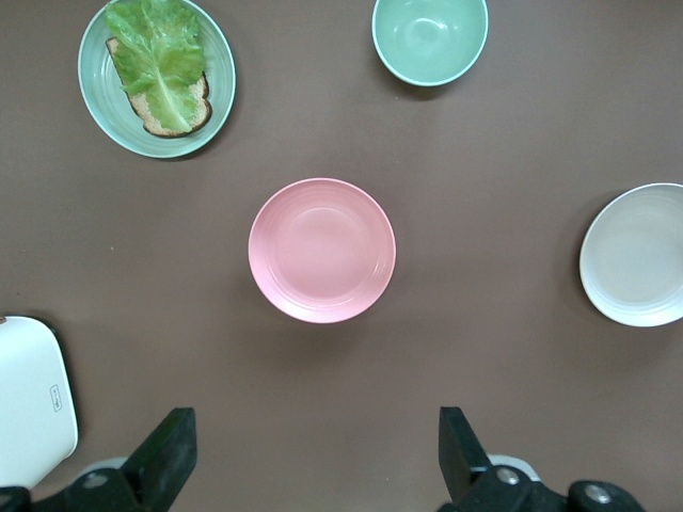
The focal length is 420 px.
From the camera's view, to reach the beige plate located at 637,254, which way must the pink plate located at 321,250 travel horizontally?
right

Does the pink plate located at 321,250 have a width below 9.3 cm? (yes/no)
No.

